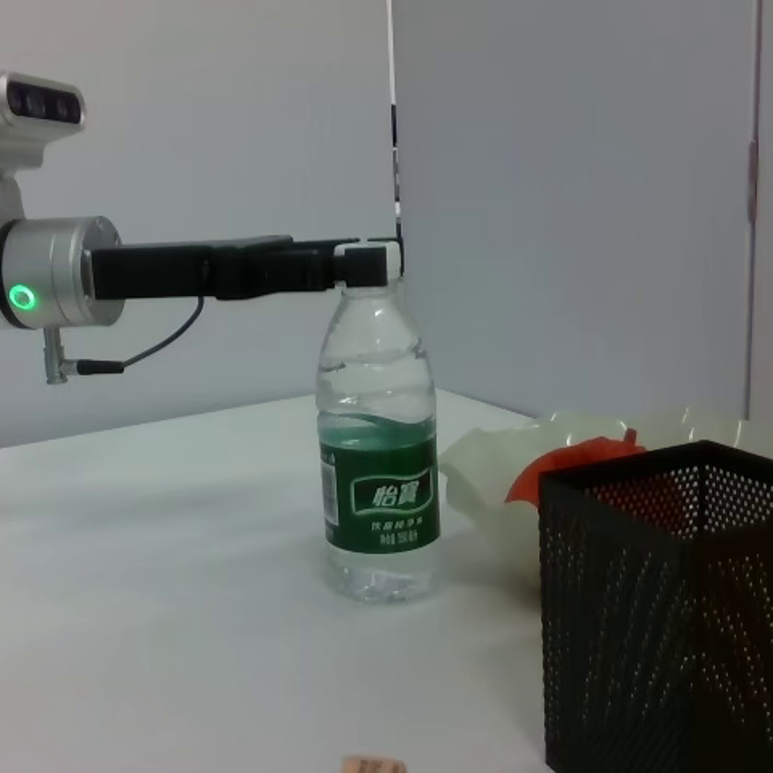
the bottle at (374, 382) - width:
6 cm
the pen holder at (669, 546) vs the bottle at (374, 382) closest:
The pen holder
